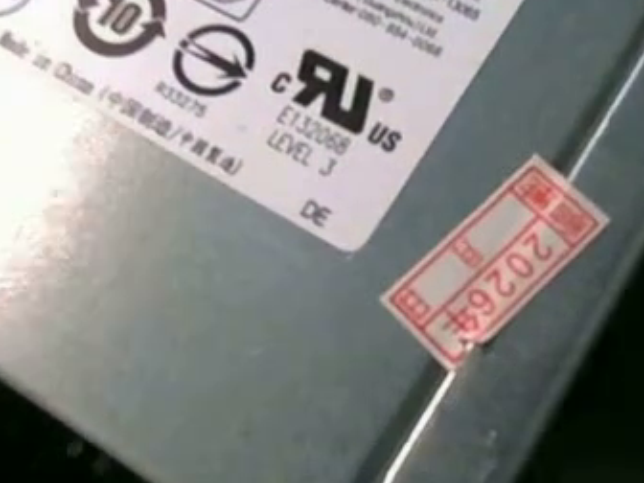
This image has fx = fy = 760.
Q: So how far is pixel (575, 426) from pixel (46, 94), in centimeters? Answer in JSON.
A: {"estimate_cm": 16.9}
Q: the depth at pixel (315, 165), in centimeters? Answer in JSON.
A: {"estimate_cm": 5.3}
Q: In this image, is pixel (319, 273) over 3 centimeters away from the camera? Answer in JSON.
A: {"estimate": true}
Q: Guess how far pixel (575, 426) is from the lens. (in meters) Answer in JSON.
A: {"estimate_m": 0.190}
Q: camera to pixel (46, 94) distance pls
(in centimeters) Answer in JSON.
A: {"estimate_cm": 5.7}
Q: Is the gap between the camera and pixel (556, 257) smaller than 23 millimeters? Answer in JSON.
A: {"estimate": false}
